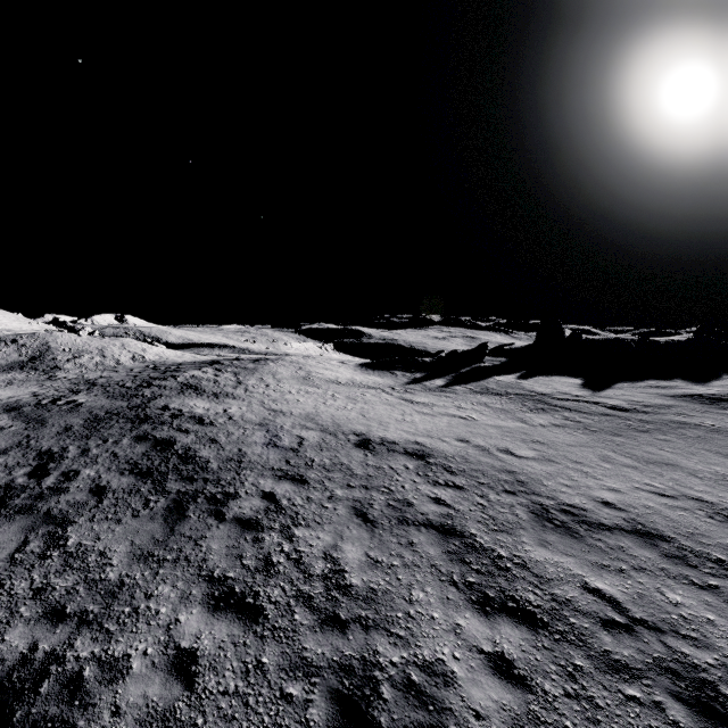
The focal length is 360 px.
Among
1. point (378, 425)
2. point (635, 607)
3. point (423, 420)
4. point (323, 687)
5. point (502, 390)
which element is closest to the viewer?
point (323, 687)

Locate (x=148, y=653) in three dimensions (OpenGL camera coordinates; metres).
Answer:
(-2.87, -3.85, -4.84)

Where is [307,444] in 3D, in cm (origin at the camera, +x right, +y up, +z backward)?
(-189, -269, -1221)

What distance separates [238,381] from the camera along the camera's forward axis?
840 inches

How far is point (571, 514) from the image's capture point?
27.4ft

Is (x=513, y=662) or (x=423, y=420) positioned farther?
(x=423, y=420)

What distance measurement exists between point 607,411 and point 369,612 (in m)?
18.7

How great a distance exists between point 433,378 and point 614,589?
23433mm

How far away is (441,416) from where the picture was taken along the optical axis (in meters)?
17.1

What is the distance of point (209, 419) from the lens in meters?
14.4

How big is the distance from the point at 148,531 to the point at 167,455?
381 cm

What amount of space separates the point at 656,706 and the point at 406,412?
13447mm

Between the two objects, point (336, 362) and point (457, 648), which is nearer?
point (457, 648)

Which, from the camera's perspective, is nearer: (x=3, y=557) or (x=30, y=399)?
(x=3, y=557)

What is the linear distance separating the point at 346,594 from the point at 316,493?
334 centimetres

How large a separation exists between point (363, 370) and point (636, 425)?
20.2 m

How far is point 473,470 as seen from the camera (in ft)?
35.2

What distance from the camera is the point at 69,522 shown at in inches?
297

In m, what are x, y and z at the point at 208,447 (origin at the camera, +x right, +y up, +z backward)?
(-4.90, -2.64, -11.48)

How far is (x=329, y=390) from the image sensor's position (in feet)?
70.1

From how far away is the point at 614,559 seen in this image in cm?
681

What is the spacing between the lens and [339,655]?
4852 mm

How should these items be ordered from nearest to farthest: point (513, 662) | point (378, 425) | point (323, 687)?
1. point (323, 687)
2. point (513, 662)
3. point (378, 425)
